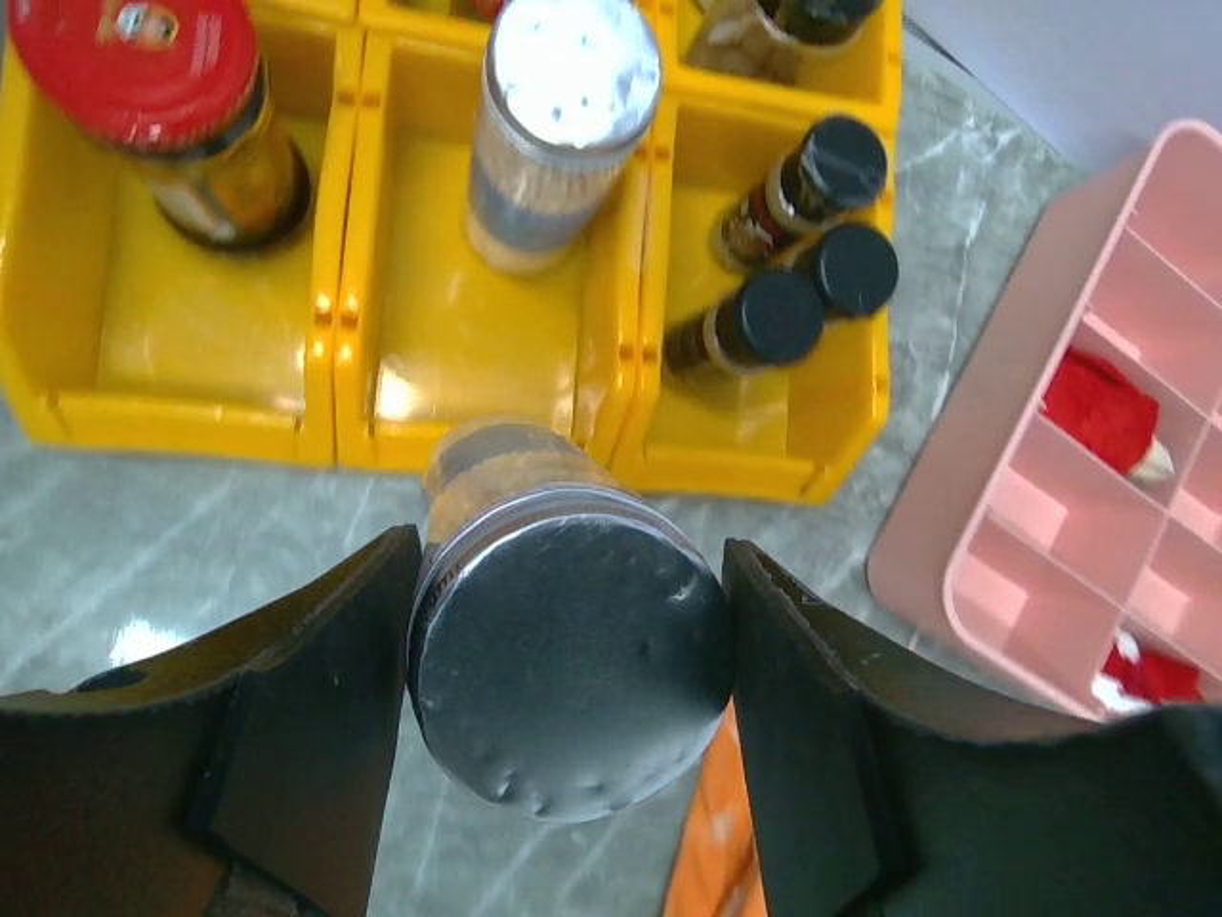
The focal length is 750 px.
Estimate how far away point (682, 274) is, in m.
0.40
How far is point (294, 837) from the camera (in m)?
0.09
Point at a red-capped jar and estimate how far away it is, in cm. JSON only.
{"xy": [163, 79], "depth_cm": 22.1}
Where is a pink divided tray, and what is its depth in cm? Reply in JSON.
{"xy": [995, 535], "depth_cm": 38.7}
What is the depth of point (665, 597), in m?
0.13
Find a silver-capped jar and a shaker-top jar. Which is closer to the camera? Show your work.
Silver-capped jar: pixel (568, 654), depth ≈ 12.5 cm
Shaker-top jar: pixel (566, 113), depth ≈ 23.7 cm
Compare the depths: 12.5 < 23.7
Closer to the camera: silver-capped jar
